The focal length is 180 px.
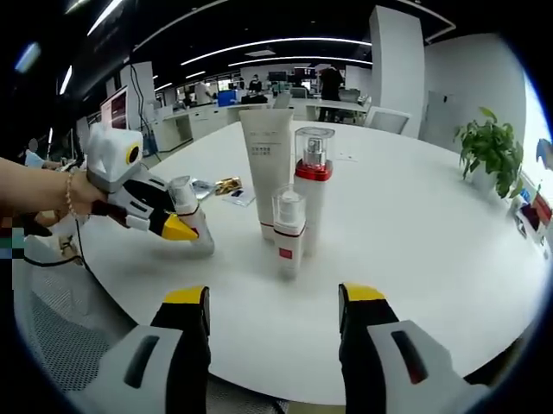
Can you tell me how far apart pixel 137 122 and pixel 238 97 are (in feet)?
8.26

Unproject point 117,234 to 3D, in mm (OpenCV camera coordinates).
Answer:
(-362, 61, 305)

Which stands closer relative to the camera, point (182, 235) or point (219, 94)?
point (182, 235)

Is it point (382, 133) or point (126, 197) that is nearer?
point (126, 197)

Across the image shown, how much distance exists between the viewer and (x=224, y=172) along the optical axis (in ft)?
1.62

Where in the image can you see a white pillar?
[395,65]

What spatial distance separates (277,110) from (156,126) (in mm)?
3900

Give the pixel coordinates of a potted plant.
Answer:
(491,147)

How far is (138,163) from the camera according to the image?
0.663ft

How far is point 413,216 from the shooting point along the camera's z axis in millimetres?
301

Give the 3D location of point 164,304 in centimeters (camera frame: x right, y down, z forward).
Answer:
(-6.0, 5.3, 7.7)

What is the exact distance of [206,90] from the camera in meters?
3.63

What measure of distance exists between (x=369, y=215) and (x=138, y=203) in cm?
37.7

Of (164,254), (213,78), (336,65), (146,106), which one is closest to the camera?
(164,254)

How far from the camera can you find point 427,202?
1.092ft

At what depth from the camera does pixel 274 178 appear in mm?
217

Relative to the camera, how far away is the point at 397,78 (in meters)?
1.67

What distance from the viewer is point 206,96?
3.69m

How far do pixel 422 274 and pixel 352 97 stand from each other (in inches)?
156.36
